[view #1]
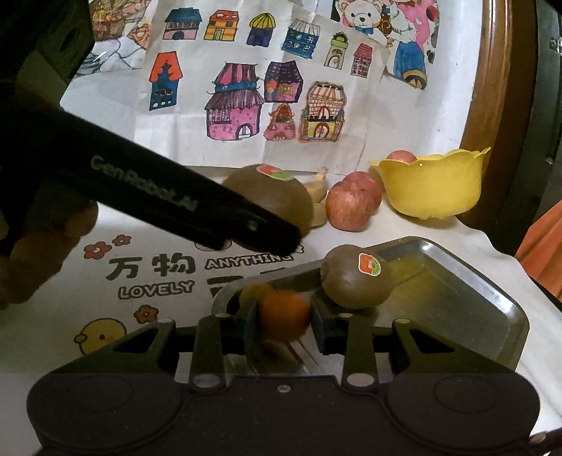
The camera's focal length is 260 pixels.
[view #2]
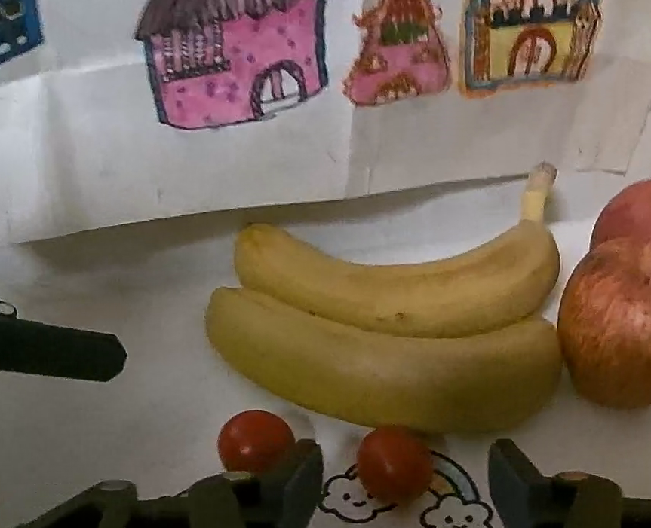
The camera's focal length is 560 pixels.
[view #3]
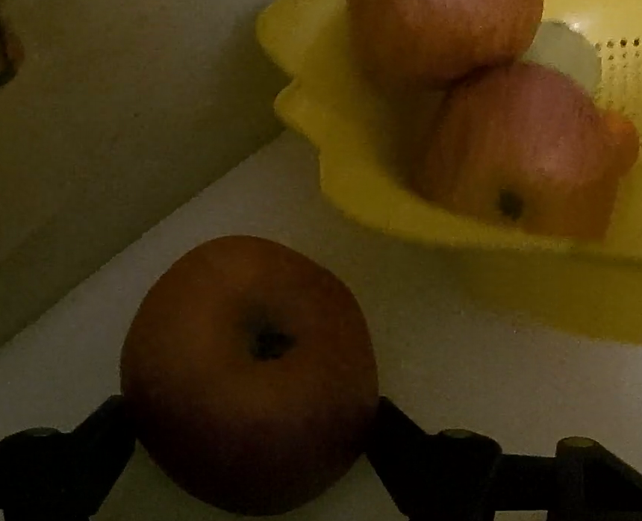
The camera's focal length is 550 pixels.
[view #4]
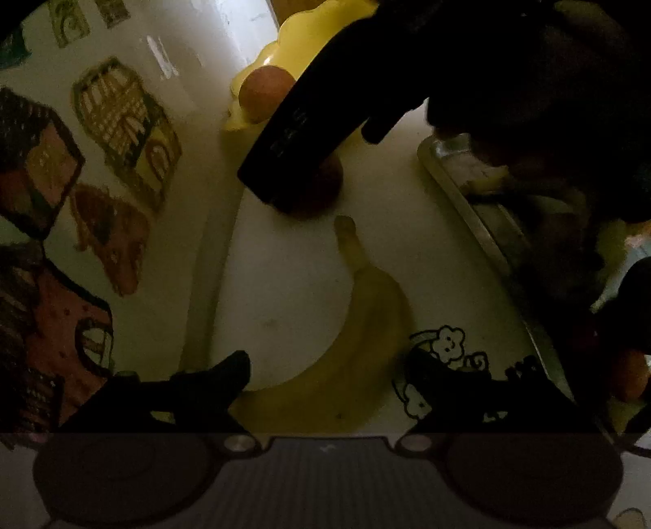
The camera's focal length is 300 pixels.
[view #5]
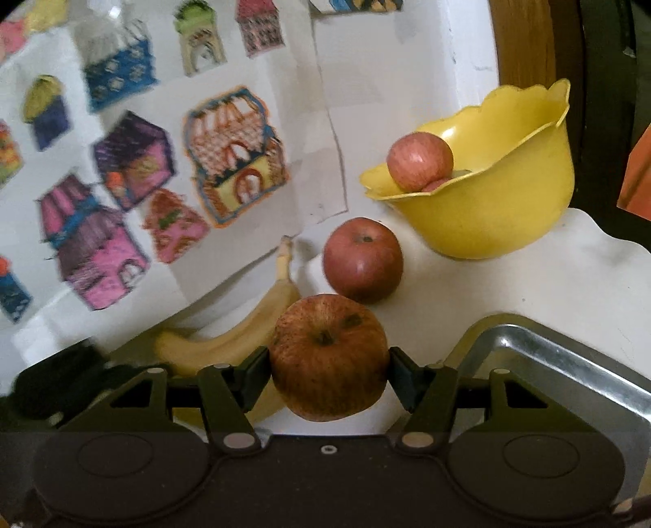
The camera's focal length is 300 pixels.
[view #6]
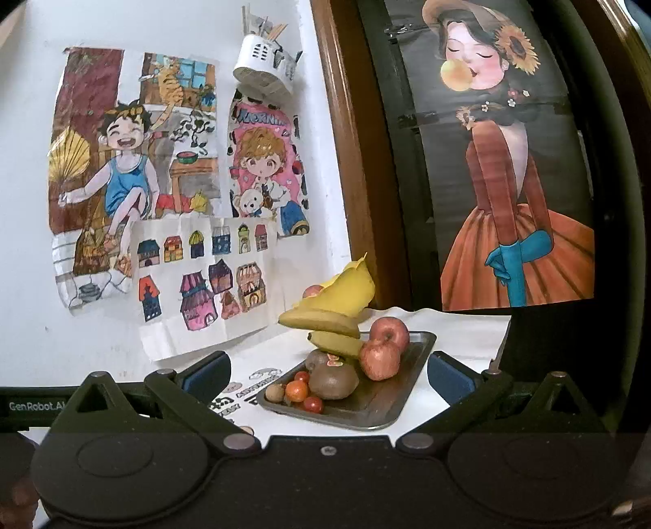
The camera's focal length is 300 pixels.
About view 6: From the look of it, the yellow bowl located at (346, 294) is 763 mm from the camera.
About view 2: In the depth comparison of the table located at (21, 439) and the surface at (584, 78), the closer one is the table located at (21, 439).
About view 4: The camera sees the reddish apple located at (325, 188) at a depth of 241 mm.
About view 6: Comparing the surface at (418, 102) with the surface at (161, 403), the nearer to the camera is the surface at (161, 403).
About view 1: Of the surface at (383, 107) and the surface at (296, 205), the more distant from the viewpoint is the surface at (383, 107).
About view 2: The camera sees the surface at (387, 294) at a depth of 220 mm.
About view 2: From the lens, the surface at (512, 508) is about 104 mm away.
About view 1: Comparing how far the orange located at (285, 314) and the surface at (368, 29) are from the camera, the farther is the surface at (368, 29).
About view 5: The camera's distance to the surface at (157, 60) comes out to 155 mm.
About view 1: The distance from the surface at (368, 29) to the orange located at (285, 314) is 459 mm.
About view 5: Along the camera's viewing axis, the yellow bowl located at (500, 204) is 177 mm out.
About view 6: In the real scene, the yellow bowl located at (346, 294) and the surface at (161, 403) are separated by 700 mm, point to point.
